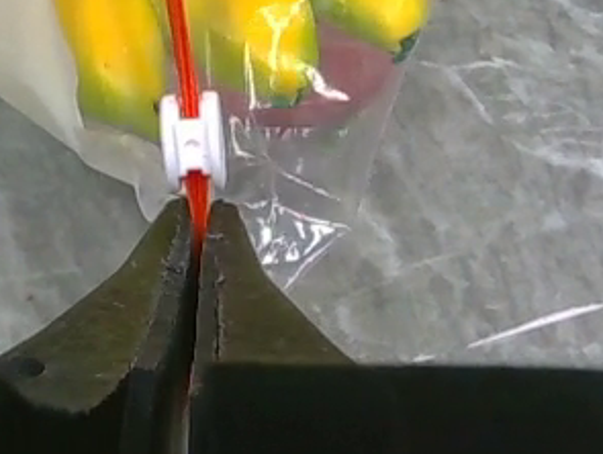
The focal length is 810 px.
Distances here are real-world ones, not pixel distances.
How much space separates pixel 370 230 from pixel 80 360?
10.11 inches

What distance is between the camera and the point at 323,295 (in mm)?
322

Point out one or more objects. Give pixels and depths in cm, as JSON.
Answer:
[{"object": "white slider", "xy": [195, 135], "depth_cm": 12.5}]

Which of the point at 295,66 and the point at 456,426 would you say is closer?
the point at 456,426

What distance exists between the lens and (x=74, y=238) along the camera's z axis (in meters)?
0.300

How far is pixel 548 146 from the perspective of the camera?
13.80 inches

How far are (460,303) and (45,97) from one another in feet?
0.737

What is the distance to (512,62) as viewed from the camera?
1.147 feet

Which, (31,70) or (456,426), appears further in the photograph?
(31,70)

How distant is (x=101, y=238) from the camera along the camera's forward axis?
302 millimetres

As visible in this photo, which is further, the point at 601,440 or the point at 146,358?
the point at 146,358

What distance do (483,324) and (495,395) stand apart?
311mm

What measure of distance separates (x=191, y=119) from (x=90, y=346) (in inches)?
2.12

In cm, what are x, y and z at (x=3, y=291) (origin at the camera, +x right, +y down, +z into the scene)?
(-11.0, 2.4, 29.2)

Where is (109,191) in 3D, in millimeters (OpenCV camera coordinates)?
(-74, -14, 304)

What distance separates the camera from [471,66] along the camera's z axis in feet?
1.131

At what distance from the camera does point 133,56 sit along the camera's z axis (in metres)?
0.142

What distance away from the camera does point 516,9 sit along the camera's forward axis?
13.86 inches
